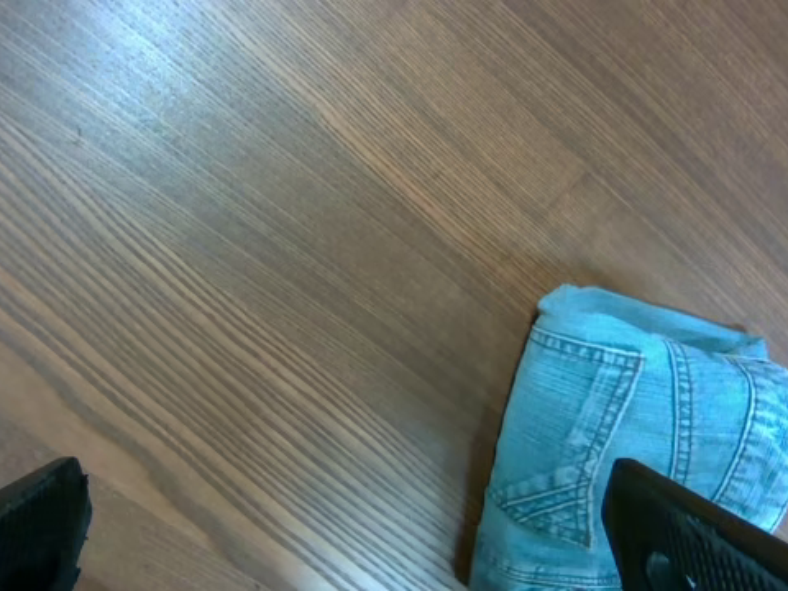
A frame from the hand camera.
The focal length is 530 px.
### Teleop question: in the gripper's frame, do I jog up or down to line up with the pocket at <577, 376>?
down

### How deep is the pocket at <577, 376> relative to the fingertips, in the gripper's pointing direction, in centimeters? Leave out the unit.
20.8

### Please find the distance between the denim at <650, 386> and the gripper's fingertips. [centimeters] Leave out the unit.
29.2

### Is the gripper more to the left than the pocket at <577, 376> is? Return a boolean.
True

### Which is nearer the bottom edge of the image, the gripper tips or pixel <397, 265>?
The gripper tips

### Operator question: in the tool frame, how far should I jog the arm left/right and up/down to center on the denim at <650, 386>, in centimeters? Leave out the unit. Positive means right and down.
(18.3, 11.9)

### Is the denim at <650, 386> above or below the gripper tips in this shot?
Above

